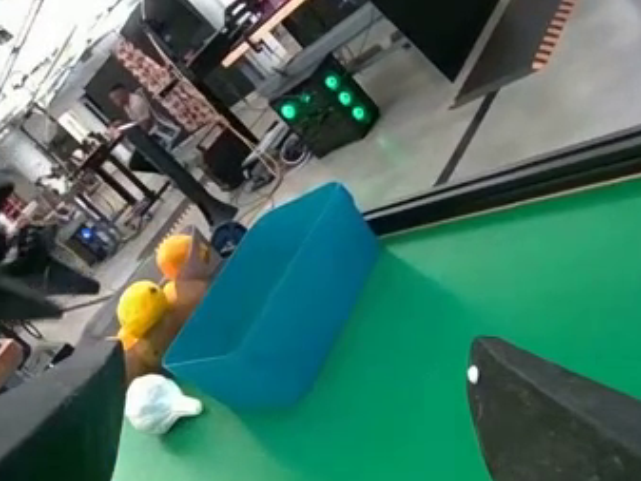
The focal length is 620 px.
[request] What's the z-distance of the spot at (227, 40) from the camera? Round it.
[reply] 3.9 m from the camera.
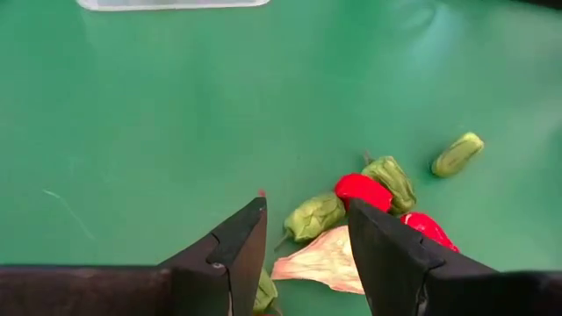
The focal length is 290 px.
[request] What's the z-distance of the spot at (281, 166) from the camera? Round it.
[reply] 0.2 m from the camera.
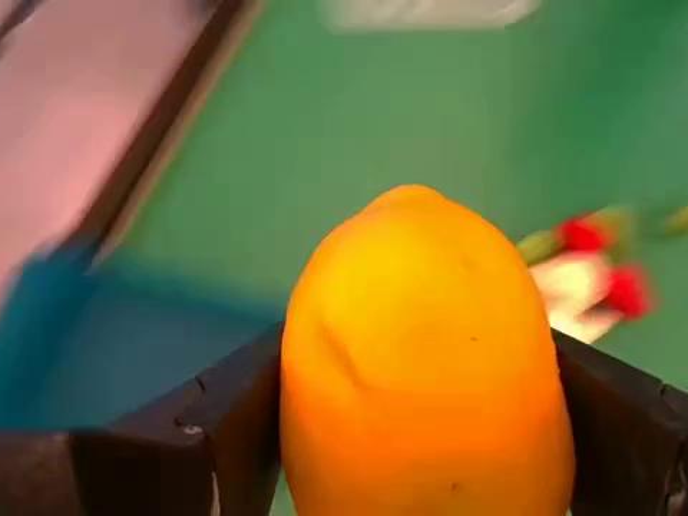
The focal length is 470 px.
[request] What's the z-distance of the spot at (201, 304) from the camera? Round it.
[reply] 0.3 m from the camera.
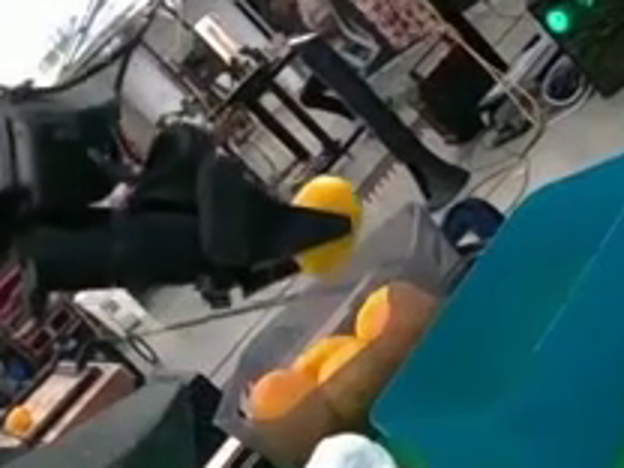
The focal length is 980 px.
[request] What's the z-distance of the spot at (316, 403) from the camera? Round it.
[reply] 0.7 m from the camera.
